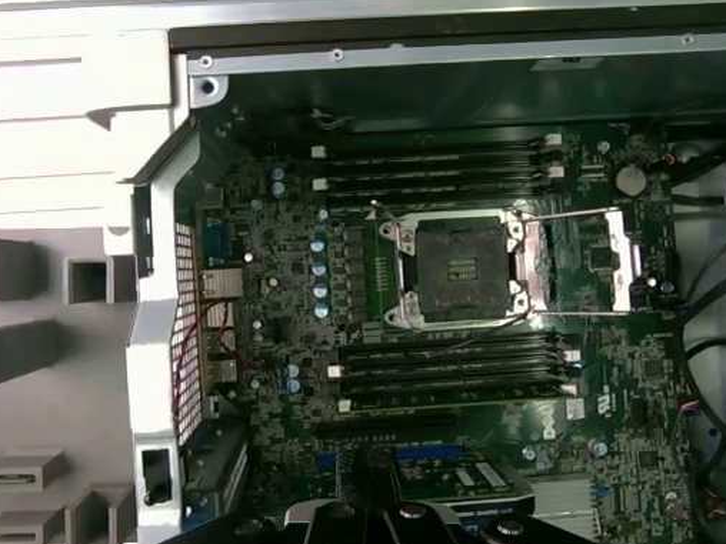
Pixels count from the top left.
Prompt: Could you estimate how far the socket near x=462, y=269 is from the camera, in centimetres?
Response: 36.7 centimetres

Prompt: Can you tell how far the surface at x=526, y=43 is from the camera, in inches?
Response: 8.6 inches

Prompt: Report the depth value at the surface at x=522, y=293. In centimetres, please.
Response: 36.7 centimetres

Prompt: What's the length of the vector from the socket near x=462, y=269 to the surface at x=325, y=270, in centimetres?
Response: 8.8 centimetres

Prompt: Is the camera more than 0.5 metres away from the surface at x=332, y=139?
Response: nope

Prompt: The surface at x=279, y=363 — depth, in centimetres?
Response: 35.9 centimetres

